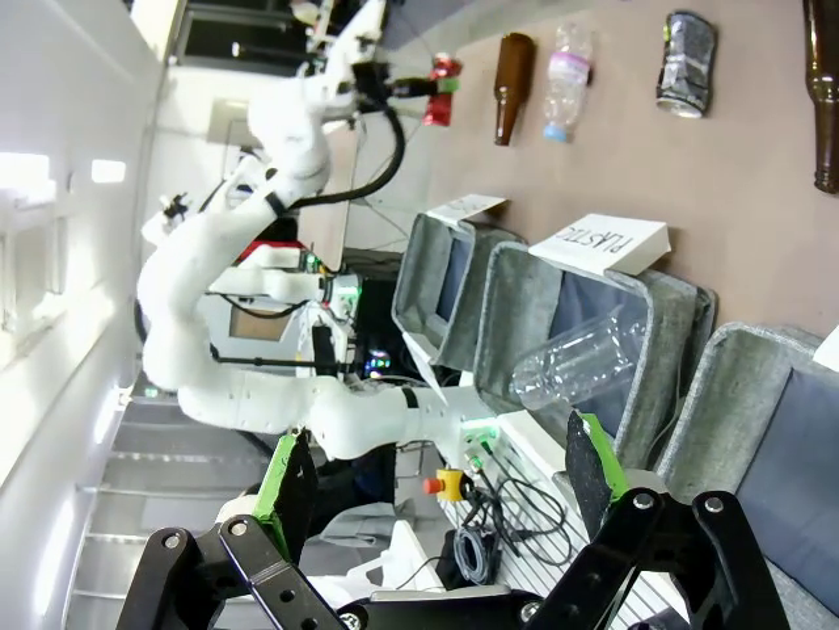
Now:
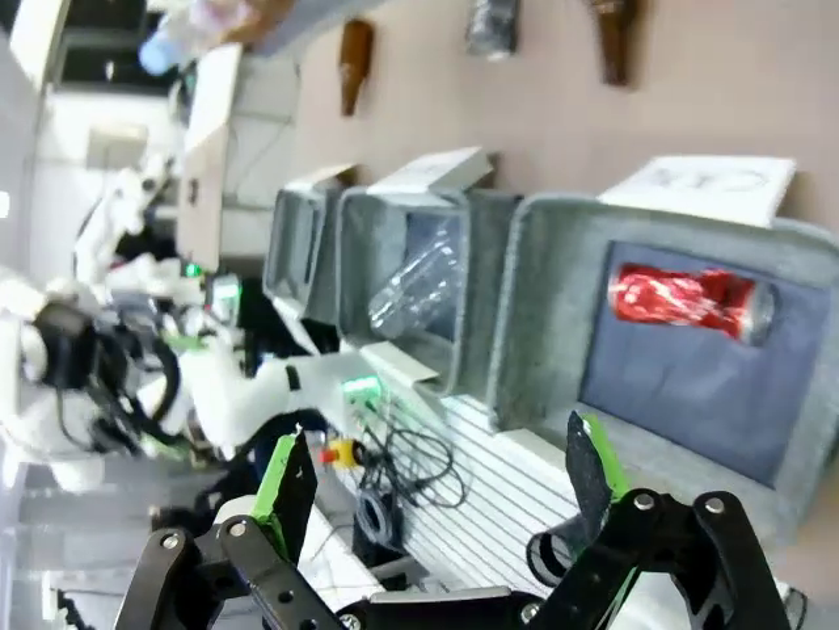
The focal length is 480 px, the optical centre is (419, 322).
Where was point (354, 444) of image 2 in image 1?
[462, 478]
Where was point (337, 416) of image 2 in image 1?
[452, 452]
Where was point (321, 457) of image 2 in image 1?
[427, 486]
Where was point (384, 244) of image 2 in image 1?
[534, 300]
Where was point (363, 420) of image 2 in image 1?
[477, 460]
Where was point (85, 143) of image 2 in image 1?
[208, 117]
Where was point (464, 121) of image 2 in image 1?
[640, 182]
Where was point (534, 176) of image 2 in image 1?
[718, 267]
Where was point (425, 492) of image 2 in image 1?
[529, 544]
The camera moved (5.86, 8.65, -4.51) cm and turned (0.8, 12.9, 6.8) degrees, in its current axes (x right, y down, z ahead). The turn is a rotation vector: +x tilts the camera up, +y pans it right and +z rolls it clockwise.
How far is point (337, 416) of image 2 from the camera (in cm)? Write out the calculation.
Same point in image 1: (452, 452)
Lens distortion: small
With the camera's turn undone = (452, 452) rotated by (-0.8, -12.9, -6.8) degrees = (359, 462)
Shift in y = 462 - 416 = 46 px
Pixels from centre = 462 - 322 = 140 px
Depth = (focal length * move down - pixels from centre * move ahead) / shift = (480 * 8.65 - 140 * (-4.51)) / 46 = (4152 - (-631.4)) / 46 = 4783.4 / 46 = 104.0 cm
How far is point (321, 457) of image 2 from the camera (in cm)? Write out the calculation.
Same point in image 1: (427, 486)
Lens distortion: small
With the camera's turn undone = (427, 486) rotated by (-0.8, -12.9, -6.8) degrees = (338, 501)
Shift in y = 501 - 457 = 44 px
Pixels from centre = 501 - 322 = 179 px
Depth = (focal length * move down - pixels from centre * move ahead) / shift = (480 * 8.65 - 179 * (-4.51)) / 44 = (4152 - (-807.29)) / 44 = 4959.29 / 44 = 112.7 cm
